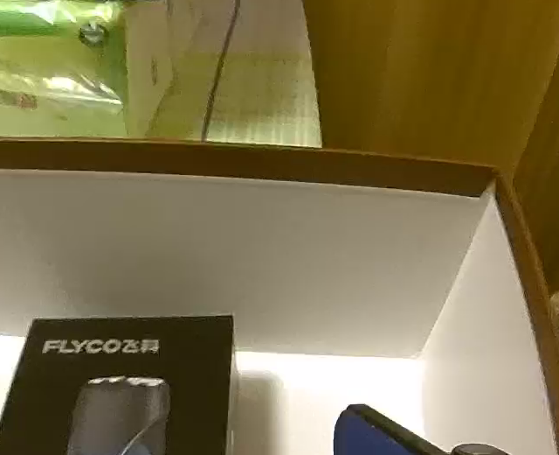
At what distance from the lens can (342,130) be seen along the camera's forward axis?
639 mm

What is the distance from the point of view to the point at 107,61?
0.32 m

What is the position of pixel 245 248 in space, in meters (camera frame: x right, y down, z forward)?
(-0.012, 0.008, 0.233)

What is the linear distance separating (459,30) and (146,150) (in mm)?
444

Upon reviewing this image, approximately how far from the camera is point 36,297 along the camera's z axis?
252mm

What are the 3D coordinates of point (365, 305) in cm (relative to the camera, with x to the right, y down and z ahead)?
(3.5, 3.0, 25.8)

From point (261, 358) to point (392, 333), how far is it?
0.190 feet

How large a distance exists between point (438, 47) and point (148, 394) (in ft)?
1.54

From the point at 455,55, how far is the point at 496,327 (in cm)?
43.2

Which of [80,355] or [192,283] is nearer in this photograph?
[80,355]

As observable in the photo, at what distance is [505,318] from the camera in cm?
19.6

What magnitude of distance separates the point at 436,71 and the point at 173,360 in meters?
0.46

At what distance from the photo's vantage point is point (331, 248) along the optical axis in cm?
23.3

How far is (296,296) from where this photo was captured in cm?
25.3

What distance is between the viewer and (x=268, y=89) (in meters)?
0.42

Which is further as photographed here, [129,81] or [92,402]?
[129,81]

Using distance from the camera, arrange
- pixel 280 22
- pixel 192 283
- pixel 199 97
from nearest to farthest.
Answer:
1. pixel 192 283
2. pixel 199 97
3. pixel 280 22

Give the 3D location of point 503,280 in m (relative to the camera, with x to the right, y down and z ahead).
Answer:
(0.073, 0.016, 0.201)

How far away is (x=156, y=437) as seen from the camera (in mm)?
195

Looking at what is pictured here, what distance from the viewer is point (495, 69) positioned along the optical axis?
0.59m

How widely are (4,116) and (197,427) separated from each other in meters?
0.23

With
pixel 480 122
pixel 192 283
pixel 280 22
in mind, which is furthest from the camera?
pixel 480 122

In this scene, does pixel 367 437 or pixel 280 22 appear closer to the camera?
pixel 367 437
